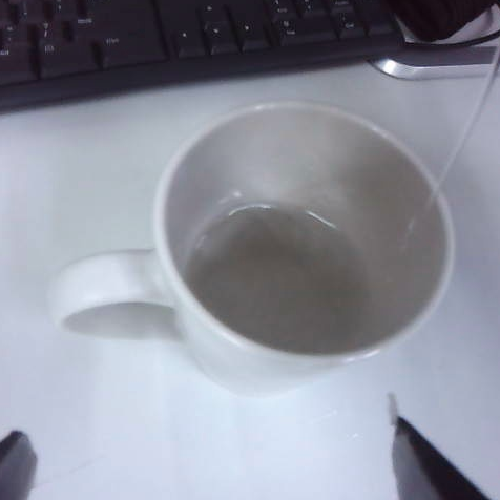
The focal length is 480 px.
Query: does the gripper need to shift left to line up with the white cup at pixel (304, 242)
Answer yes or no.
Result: no
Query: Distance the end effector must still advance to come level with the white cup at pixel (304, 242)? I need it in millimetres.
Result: approx. 119 mm
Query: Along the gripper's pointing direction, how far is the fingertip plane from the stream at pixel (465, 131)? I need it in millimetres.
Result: approx. 246 mm
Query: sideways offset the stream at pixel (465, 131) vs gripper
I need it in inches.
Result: right by 5.7 in
